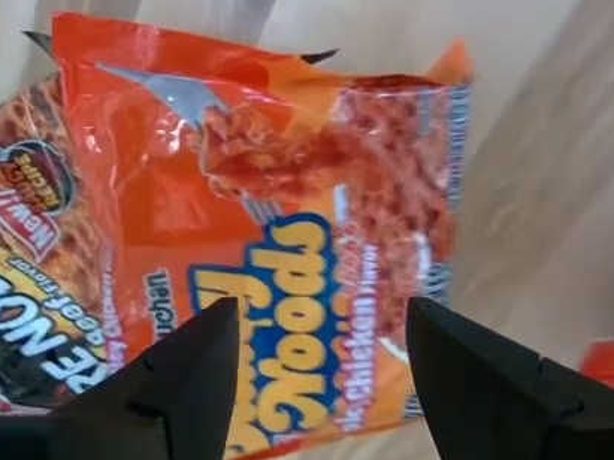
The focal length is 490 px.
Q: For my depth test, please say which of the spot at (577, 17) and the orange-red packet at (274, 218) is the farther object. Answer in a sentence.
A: Of the two, the spot at (577, 17) and the orange-red packet at (274, 218), the farther is the spot at (577, 17).
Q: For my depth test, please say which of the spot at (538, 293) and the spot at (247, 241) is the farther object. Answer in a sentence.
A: Of the two, the spot at (538, 293) and the spot at (247, 241), the farther is the spot at (538, 293).
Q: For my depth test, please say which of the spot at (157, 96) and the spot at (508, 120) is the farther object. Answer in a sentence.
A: Of the two, the spot at (157, 96) and the spot at (508, 120), the farther is the spot at (508, 120).
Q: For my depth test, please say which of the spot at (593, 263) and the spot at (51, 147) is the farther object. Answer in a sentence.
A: Of the two, the spot at (593, 263) and the spot at (51, 147), the farther is the spot at (593, 263).
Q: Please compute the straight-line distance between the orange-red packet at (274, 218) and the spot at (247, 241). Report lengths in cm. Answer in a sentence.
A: The actual distance between the orange-red packet at (274, 218) and the spot at (247, 241) is close to 1.0 cm.
